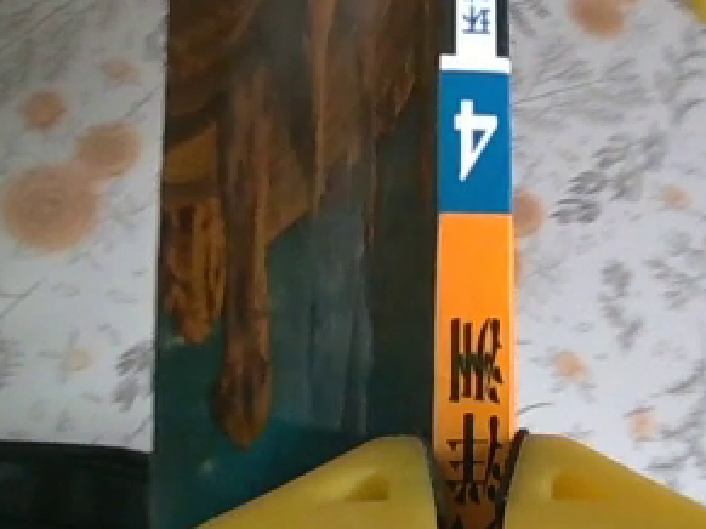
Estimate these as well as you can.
Query: Depth reading at the point at x=491, y=217?
Result: 9.6 cm
Query: Please compare the point at x=246, y=343 and the point at x=493, y=59 and say which is nearer to the camera.
Result: The point at x=493, y=59
Query: Is it the case that the point at x=469, y=433 lies farther from the camera than the point at x=302, y=71? Yes or no?
Result: No
Query: Tell which is farther away: the point at x=678, y=122 or the point at x=348, y=40.
Result: The point at x=678, y=122
